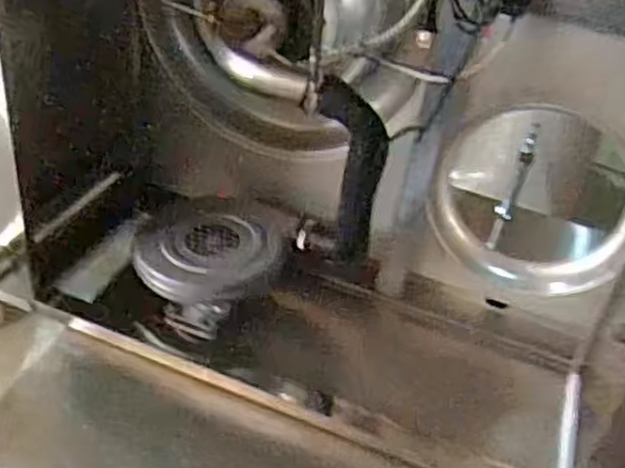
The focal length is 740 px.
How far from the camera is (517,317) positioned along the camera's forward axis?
1.156 m

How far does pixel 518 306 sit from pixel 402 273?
19.0cm

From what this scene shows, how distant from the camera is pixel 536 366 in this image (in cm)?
113.1

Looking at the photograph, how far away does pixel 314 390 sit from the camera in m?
1.197

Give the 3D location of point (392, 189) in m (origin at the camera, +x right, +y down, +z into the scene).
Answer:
(0.121, -0.067, 1.103)

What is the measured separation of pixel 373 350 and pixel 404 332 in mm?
59

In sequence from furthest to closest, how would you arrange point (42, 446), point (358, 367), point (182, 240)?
point (358, 367) → point (182, 240) → point (42, 446)

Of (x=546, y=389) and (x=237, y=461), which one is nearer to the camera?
(x=237, y=461)

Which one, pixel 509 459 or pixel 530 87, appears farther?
pixel 509 459

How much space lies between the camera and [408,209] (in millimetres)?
1067

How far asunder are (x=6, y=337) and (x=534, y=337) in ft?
4.796

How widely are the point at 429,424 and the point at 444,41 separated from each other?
2.034 feet

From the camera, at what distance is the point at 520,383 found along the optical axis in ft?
3.749

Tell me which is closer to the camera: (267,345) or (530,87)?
(530,87)

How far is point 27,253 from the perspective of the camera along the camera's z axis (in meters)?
1.025

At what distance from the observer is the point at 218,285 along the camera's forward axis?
1.112m

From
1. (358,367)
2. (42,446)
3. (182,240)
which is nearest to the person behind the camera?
(42,446)

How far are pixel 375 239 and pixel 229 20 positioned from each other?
0.407m

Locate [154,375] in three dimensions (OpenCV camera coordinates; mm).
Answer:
(-228, 205, 1067)

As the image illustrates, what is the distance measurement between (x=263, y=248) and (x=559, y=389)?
1.620 ft

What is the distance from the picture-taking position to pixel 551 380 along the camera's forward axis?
3.657 feet

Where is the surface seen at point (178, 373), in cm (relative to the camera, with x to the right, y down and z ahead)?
(-19.5, 20.3, 107.2)

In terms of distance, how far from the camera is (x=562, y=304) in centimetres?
111.5
